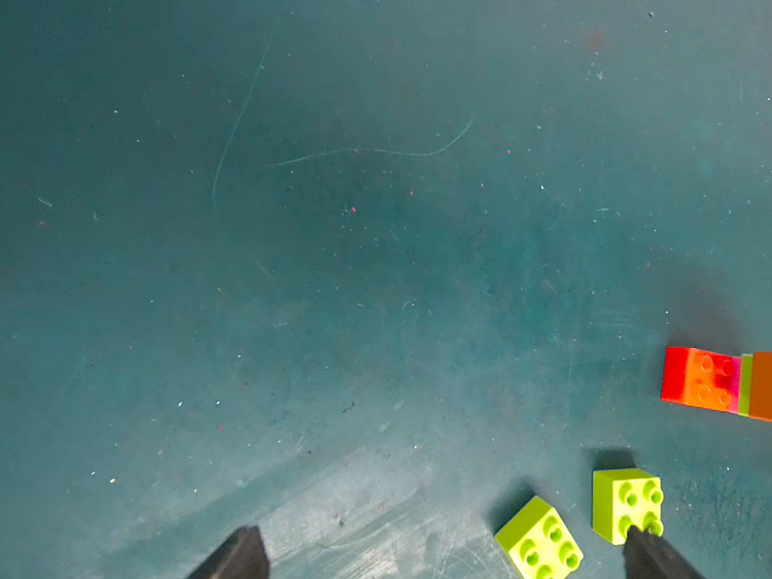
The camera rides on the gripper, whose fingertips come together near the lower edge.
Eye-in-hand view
(1) sideways move needed to align with the lime green brick located at (534, 539) (cm)?
Solution: 4.3 centimetres to the right, more or less.
(2) What is the projected distance from the fingertips to the lime green brick located at (534, 539) along the approach direction (cm)?
Solution: 9.4 centimetres forward.
